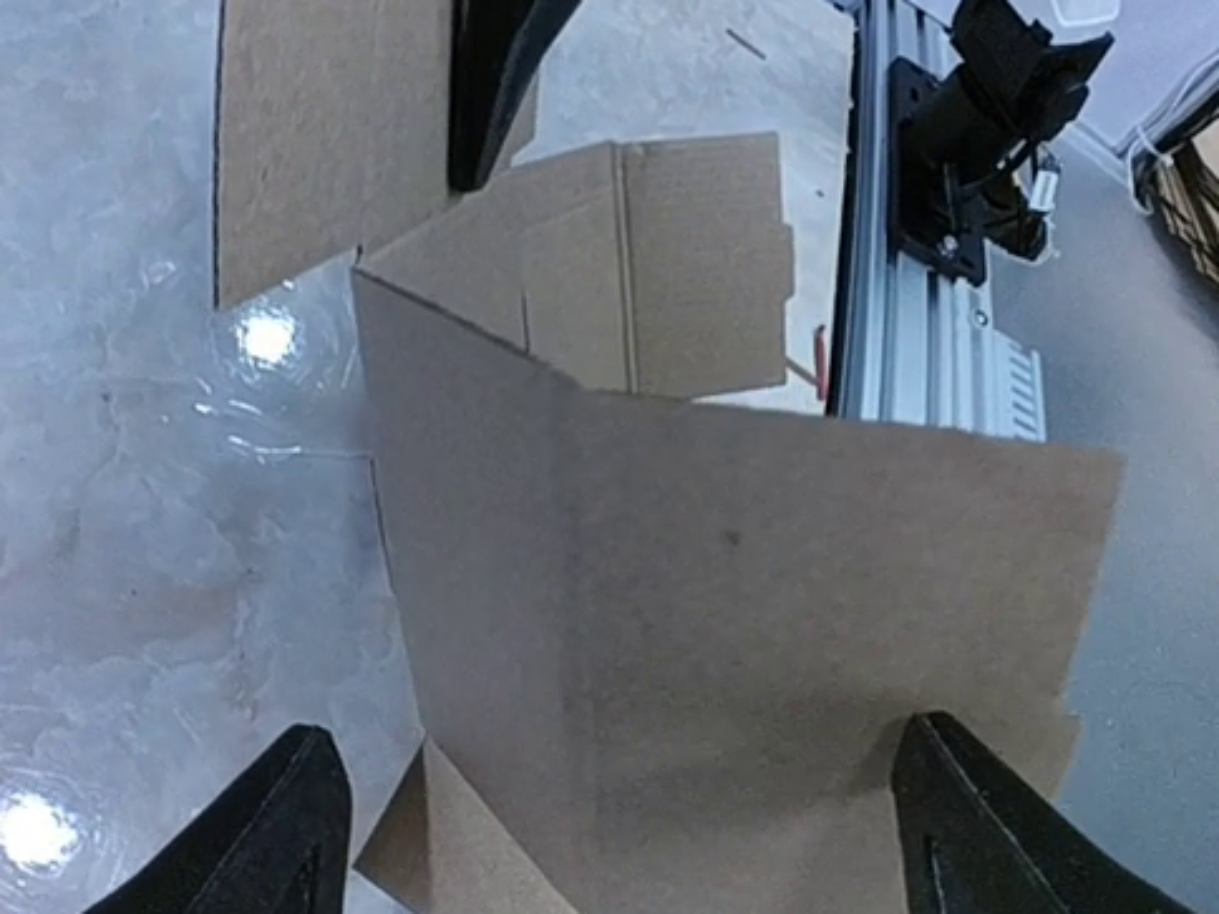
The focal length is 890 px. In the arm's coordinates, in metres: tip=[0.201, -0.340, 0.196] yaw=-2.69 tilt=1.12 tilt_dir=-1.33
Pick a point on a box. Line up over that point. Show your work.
Box: pixel (681, 613)
Spot straight below the gripper: (380, 831)
Offset right in the image ≈ 0.006 m
Offset up in the image ≈ 0.018 m
Image right, in the arm's axes = (cos(yaw), sin(yaw)) = (cos(-2.69), sin(-2.69)) = (-0.900, -0.436)
Image up, in the arm's axes = (-sin(yaw), cos(yaw)) = (0.436, -0.900)
Move = offset right * image right + offset up * image up = 0.006 * (-0.900, -0.436) + 0.018 * (0.436, -0.900) = (0.002, -0.019) m
New position = tip + move = (0.201, -0.340) + (0.002, -0.019) = (0.203, -0.359) m
Length of the move = sqrt(0.002^2 + (-0.019)^2) = 0.019 m
Lined up to begin with (within 0.02 m)? 0.019 < 0.02, so yes
